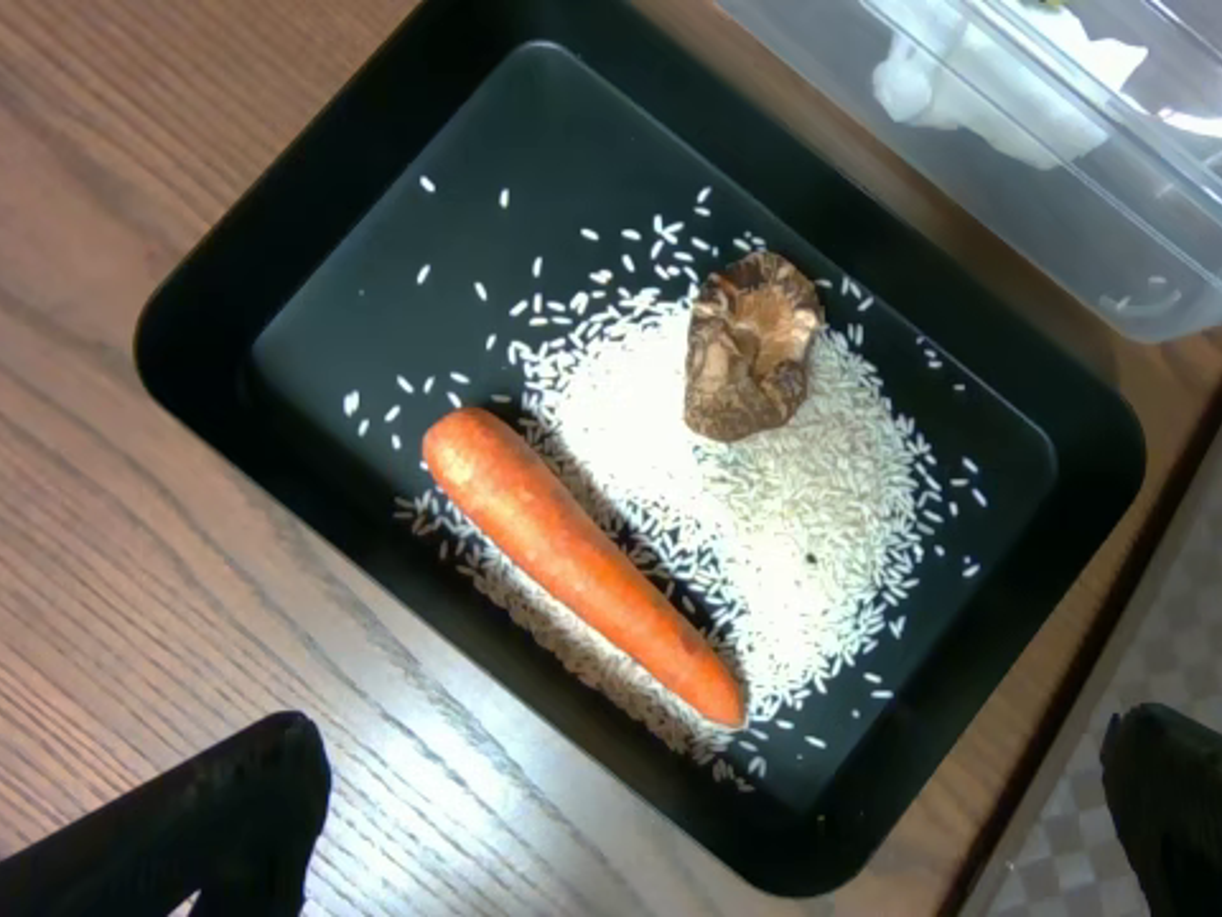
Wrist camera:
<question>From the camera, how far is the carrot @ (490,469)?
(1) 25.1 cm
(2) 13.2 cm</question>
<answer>1</answer>
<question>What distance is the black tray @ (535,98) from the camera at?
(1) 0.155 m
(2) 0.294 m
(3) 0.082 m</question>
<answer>2</answer>
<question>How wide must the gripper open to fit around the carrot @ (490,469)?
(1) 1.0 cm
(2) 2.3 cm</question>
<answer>2</answer>
